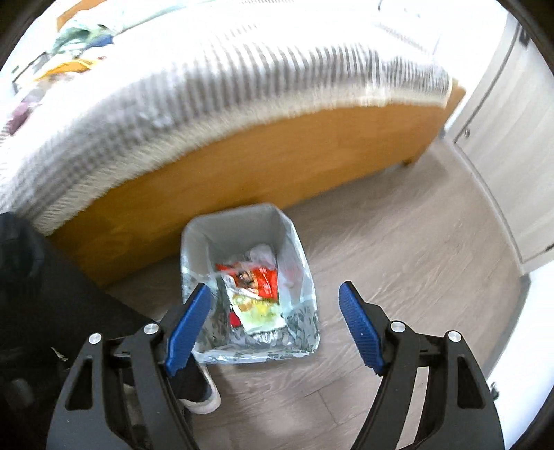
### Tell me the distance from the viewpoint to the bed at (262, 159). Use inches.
12.6 inches.

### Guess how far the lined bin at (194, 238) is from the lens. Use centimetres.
37.9 centimetres.

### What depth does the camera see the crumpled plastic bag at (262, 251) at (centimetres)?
48.7 centimetres.

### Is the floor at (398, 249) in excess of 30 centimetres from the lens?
Yep.

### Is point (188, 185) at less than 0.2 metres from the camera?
Nope.

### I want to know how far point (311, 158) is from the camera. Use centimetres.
38.1 centimetres.

